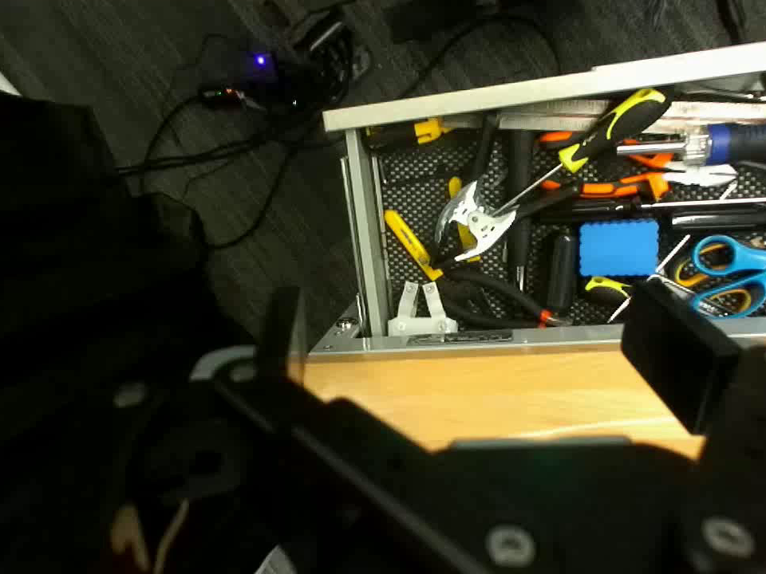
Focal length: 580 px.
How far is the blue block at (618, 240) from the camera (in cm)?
50.6
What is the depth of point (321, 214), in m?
1.45
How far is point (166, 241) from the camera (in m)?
1.40
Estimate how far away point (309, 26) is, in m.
1.35
